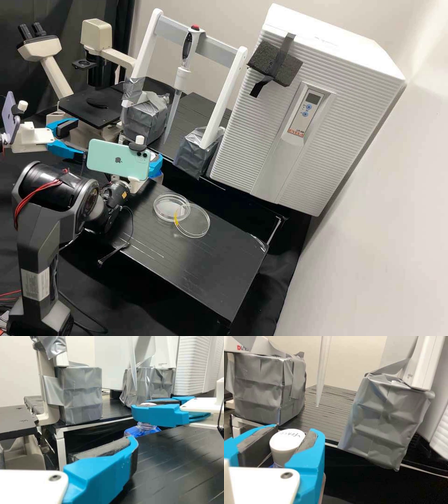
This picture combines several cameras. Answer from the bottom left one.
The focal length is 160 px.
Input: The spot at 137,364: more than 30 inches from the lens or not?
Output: no
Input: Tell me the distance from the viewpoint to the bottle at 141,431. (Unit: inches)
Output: About 12.7 inches from the camera.
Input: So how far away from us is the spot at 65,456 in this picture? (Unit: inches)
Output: Somewhere near 13.0 inches.
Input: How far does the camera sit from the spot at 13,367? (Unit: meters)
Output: Around 0.808 meters.
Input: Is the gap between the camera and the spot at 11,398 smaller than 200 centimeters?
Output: yes
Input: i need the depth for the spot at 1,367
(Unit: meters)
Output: Estimated at 0.786 meters.
